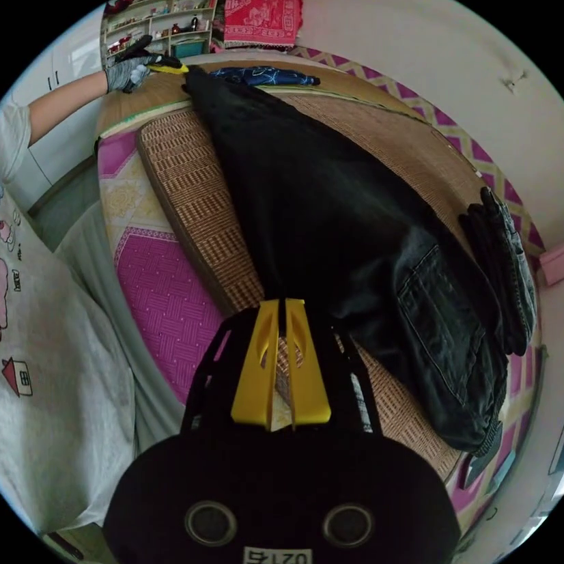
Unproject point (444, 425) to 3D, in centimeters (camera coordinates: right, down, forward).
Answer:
(25.8, 21.8, 18.4)

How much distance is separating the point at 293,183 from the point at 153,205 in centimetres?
22.2

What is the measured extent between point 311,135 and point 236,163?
202mm

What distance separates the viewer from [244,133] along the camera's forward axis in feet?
1.065

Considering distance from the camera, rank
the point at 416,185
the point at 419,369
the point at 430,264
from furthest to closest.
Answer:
the point at 416,185, the point at 430,264, the point at 419,369

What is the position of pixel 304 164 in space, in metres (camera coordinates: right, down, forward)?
(0.037, -0.204, 0.307)

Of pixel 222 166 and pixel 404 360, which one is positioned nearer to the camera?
pixel 404 360

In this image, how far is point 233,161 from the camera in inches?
11.78

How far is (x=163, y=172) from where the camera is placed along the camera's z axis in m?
0.284

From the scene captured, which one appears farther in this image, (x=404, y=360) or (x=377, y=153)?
(x=377, y=153)

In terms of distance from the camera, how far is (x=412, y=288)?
0.248m

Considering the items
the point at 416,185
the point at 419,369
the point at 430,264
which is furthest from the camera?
the point at 416,185

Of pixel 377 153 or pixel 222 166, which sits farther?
pixel 377 153

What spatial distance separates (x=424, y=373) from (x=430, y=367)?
1.3 centimetres

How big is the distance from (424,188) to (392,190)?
226 mm

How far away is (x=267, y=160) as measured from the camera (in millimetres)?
298

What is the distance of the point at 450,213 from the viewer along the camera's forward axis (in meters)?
0.447

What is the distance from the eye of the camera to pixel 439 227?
1.081 ft

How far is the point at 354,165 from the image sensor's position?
35.1 cm

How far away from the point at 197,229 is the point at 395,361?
1.056 feet

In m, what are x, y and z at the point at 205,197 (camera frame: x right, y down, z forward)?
(-0.118, -0.132, 0.276)

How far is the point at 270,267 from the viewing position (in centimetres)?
24.0

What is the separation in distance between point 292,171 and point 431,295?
0.299m
